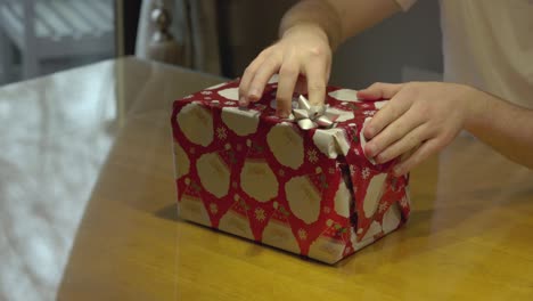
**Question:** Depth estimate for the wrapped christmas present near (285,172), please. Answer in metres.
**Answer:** The wrapped christmas present near (285,172) sits about 1.809 metres away.

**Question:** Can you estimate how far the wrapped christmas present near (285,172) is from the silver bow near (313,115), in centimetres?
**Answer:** roughly 8.9 centimetres

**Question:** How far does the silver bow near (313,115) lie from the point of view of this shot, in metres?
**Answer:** 1.782 metres, roughly.

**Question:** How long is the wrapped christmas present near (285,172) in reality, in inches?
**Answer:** Around 13.2 inches long.

